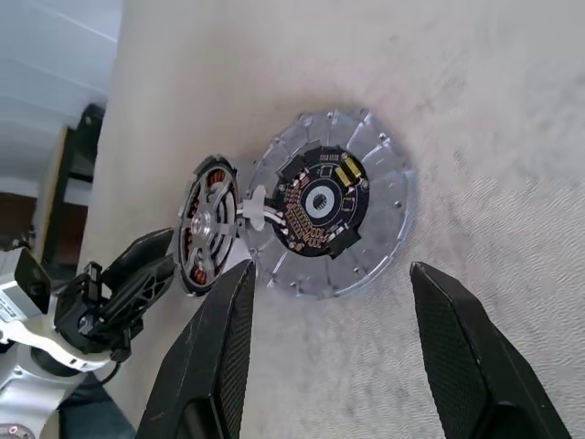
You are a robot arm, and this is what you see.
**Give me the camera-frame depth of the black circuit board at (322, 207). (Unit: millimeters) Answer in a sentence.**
In camera coordinates, the black circuit board at (322, 207) has a depth of 183 mm.

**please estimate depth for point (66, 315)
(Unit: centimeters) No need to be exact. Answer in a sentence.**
The distance from the camera to point (66, 315) is 25 cm.

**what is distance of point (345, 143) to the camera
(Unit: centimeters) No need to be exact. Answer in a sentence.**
Point (345, 143) has a depth from the camera of 18 cm.

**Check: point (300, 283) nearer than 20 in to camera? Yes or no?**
yes

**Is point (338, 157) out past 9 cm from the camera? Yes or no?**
yes

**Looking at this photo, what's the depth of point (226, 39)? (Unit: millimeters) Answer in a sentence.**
From the viewpoint of this photo, point (226, 39) is 322 mm away.

